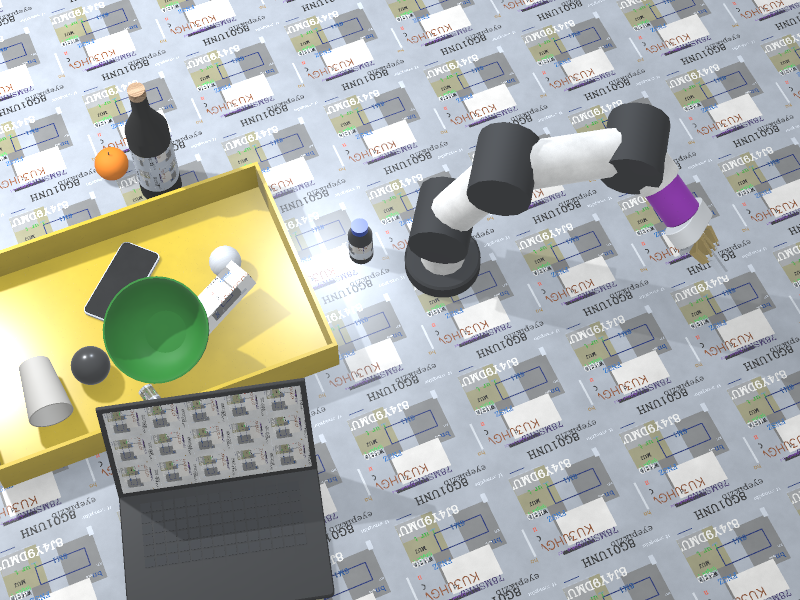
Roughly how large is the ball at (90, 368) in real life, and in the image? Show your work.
Physical span ≈ 6.4 cm
Edge pixels: (90, 346), (90, 384)
Span in the image = 384 - 346 = 38 px
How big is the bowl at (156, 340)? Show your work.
Physical span ≈ 17.9 cm
Edge pixels: (156, 276), (156, 383)
Span in the image = 383 - 276 = 107 px
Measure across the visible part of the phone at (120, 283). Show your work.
Physical span ≈ 15.5 cm
Edge pixels: (100, 319), (142, 247)
Span in the image = sqrt((142 - 100)^2 + (319 - 247)^2) = 83 px
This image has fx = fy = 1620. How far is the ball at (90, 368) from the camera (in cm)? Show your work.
Depth = focal length * physical span / span in the image = 1620 * 6.4 / 38 = 272.8 cm
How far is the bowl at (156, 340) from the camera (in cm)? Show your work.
Depth = focal length * physical span / span in the image = 1620 * 17.9 / 107 = 271.0 cm
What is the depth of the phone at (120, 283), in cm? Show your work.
Depth = focal length * physical span / span in the image = 1620 * 15.5 / 83 = 302.5 cm
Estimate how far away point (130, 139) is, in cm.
279.6
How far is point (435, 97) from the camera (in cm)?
306.2
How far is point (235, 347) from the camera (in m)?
2.813
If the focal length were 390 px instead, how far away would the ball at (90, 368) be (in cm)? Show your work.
Depth = focal length * physical span / span in the image = 390 * 6.4 / 38 = 65.7 cm
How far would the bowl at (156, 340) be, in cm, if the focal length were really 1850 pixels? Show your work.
Depth = focal length * physical span / span in the image = 1850 * 17.9 / 107 = 309.5 cm
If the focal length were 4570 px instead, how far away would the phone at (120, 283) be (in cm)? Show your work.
Depth = focal length * physical span / span in the image = 4570 * 15.5 / 83 = 853.4 cm
